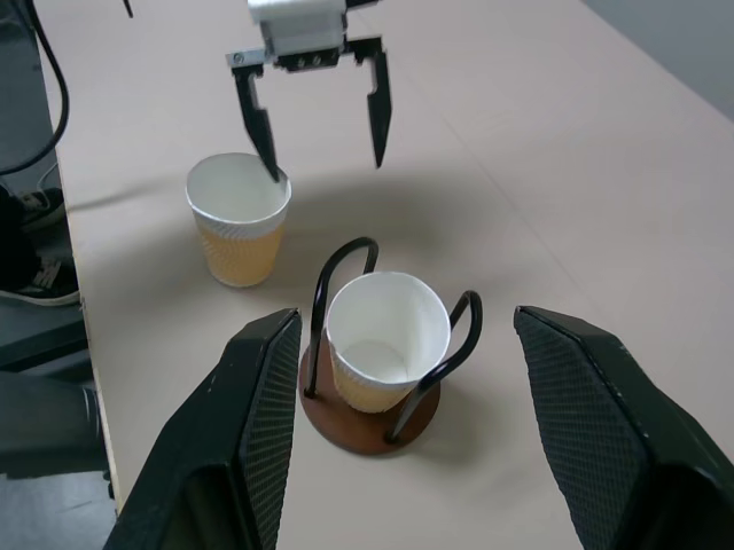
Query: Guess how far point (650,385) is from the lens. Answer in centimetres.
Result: 6.9 cm
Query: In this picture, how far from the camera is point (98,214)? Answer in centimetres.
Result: 39.8 cm
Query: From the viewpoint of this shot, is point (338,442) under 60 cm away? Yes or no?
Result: yes
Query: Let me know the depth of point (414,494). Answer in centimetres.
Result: 30.1 cm
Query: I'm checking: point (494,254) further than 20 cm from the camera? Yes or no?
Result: yes
